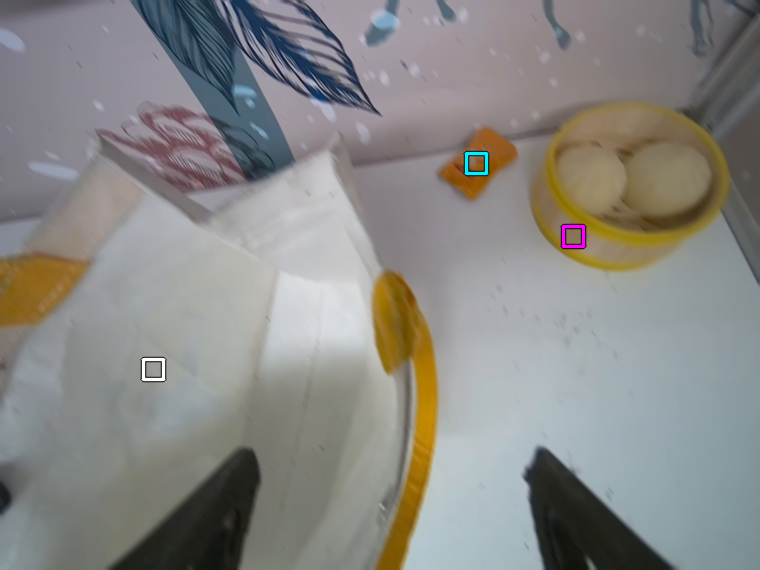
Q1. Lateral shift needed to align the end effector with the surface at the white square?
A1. It's 7.3 inches to the left.

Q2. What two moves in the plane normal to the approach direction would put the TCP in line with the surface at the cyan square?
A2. Move 4.4 inches to the right and 1.2 inches up.

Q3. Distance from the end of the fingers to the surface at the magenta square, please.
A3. 13.0 inches away.

